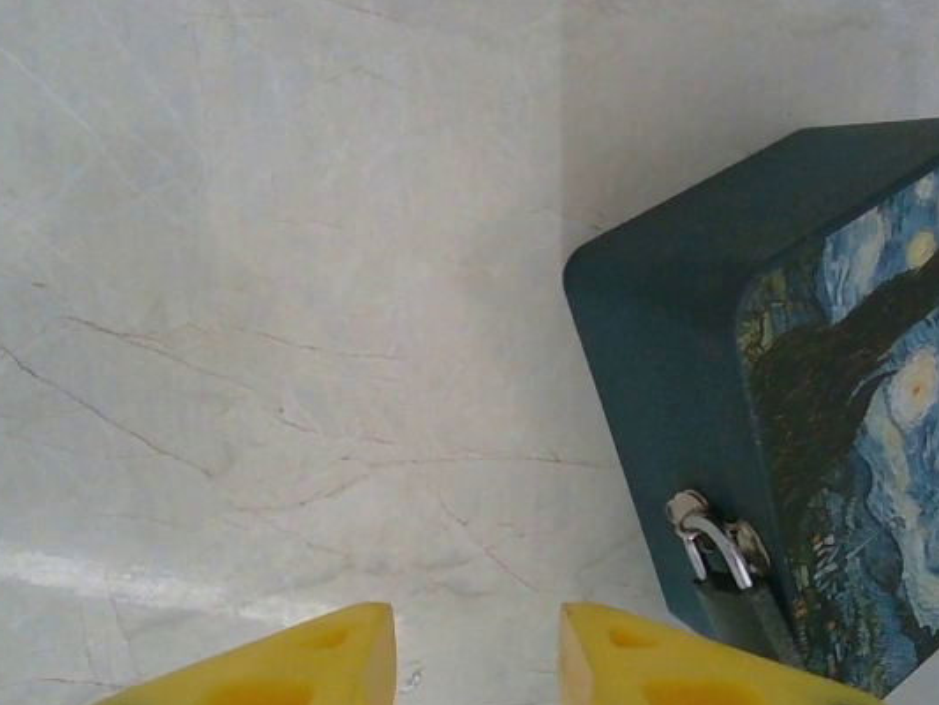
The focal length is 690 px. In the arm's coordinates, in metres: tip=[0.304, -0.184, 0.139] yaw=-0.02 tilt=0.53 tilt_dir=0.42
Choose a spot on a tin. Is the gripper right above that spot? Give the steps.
Tin: at (677, 358)
Spot straight below the gripper: (275, 416)
Gap right in the image ~ 0.096 m
Gap up in the image ~ 0.017 m
Image right, in the arm's axes = (cos(yaw), sin(yaw)) = (cos(-0.02), sin(-0.02)) = (1.000, -0.020)
Image up, in the arm's axes = (-sin(yaw), cos(yaw)) = (0.020, 1.000)
Move = gap right * image right + gap up * image up = 0.096 * (1.000, -0.020) + 0.017 * (0.020, 1.000) = (0.096, 0.015) m
New position = tip + move = (0.304, -0.184) + (0.096, 0.015) = (0.400, -0.169) m
Distance to move = sqrt(0.096**2 + 0.015**2) = 0.097 m
Lined up (within 0.02 m)? 0.097 >= 0.02, so no
